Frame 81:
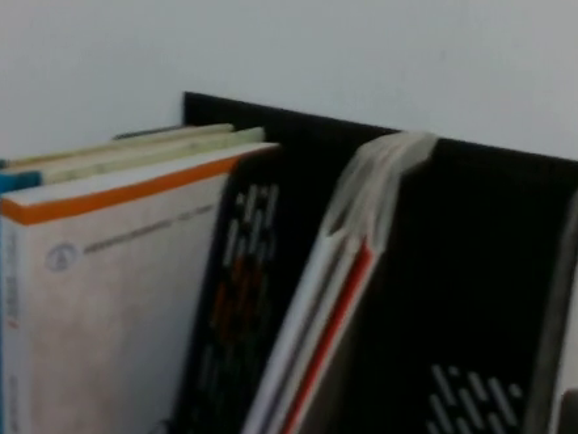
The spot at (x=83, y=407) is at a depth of 35 cm.
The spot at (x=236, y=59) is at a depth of 53 cm.
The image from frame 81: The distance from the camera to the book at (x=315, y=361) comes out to 31 cm.
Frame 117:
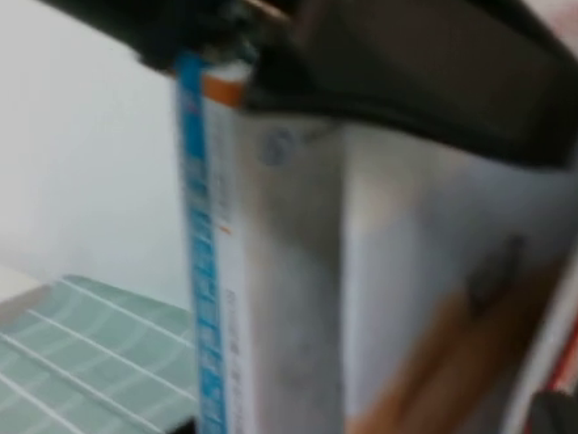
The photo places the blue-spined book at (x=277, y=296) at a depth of 28 cm.
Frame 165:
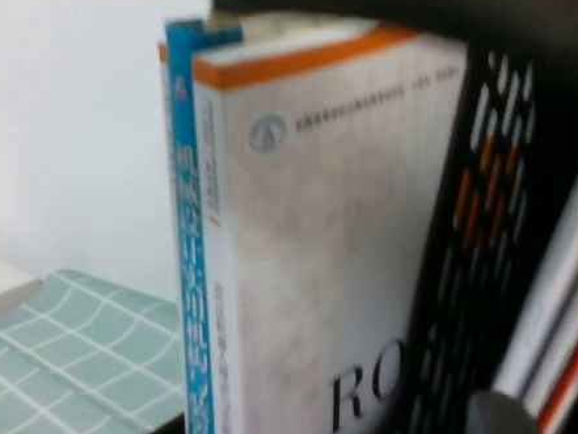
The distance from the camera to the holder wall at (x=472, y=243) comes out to 38 cm.
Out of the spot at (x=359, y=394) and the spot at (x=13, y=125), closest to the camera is the spot at (x=359, y=394).
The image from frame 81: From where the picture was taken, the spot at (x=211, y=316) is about 44 cm away.
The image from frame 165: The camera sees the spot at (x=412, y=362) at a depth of 37 cm.
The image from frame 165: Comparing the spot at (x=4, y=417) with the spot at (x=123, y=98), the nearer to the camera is the spot at (x=4, y=417).
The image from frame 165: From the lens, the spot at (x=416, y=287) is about 35 cm away.
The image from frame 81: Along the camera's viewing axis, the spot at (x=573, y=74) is 44 cm out.
